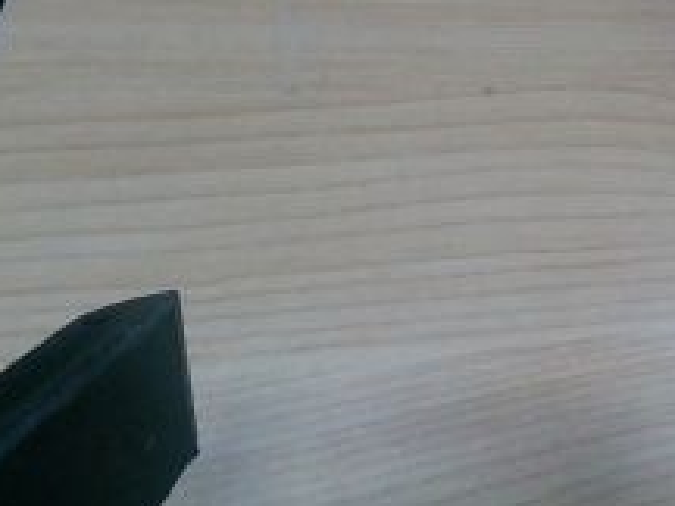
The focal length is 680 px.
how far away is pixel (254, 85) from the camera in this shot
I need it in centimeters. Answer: around 19.8 centimeters
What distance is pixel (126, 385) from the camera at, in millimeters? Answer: around 79 millimeters
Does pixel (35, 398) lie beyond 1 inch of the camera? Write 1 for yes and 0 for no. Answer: 1
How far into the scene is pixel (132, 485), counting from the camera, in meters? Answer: around 0.080 meters
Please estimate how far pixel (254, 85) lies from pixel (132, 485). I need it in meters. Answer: around 0.138 meters
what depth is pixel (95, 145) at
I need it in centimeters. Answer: around 18.5 centimeters
